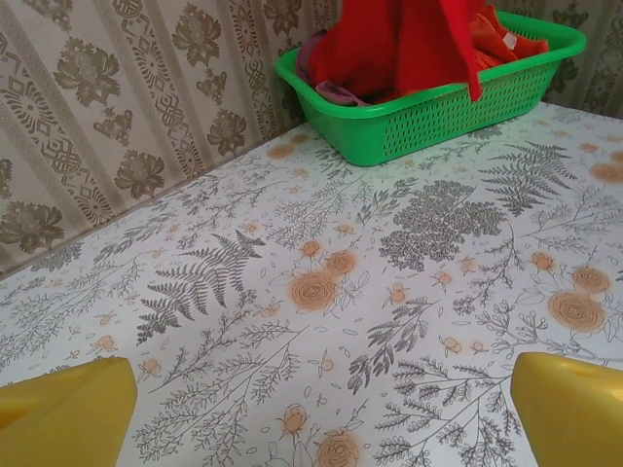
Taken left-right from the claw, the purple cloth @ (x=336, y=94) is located two centimetres right.
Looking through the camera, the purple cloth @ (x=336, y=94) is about forty-four centimetres away.
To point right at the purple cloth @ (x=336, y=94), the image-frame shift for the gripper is up.
